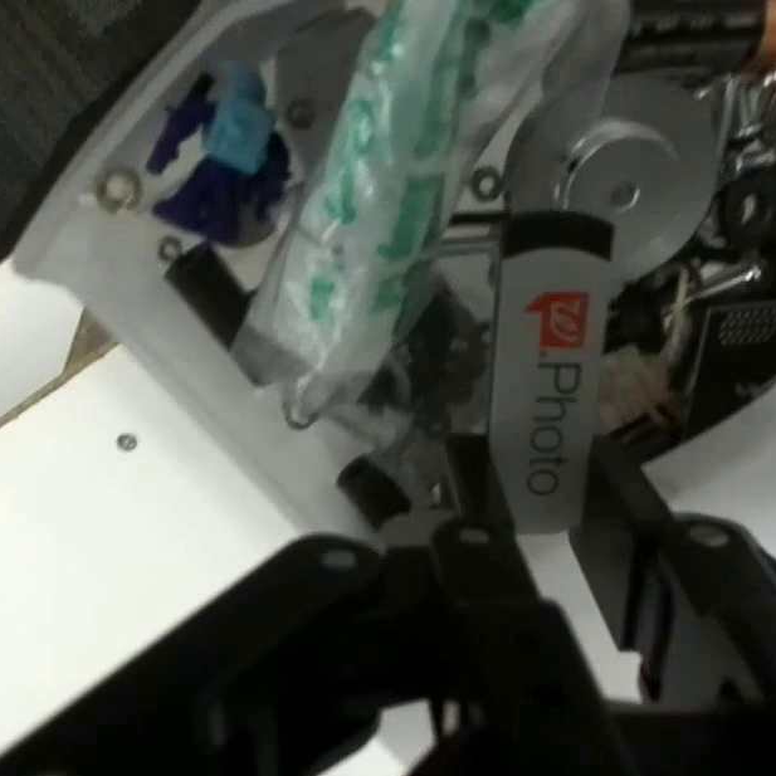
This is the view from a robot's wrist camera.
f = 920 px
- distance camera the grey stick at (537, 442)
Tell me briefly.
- The estimated depth of the grey stick at (537, 442) from the camera is 16.0 cm.
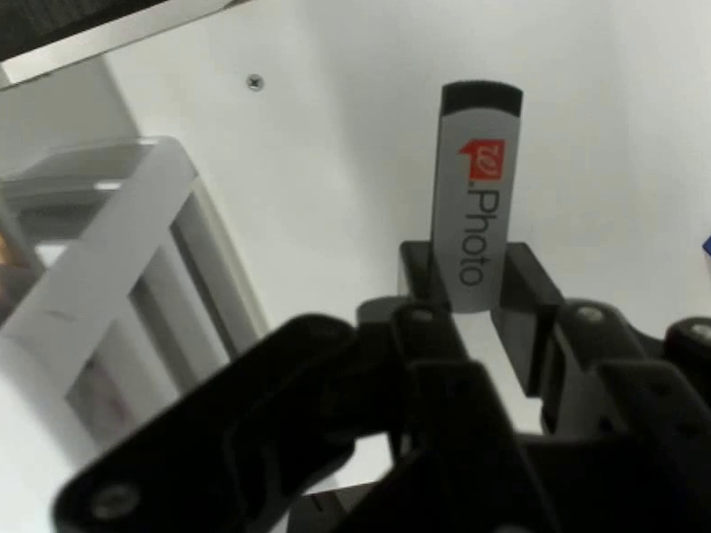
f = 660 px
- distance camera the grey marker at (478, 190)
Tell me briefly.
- The estimated depth of the grey marker at (478, 190) from the camera is 15.5 cm.
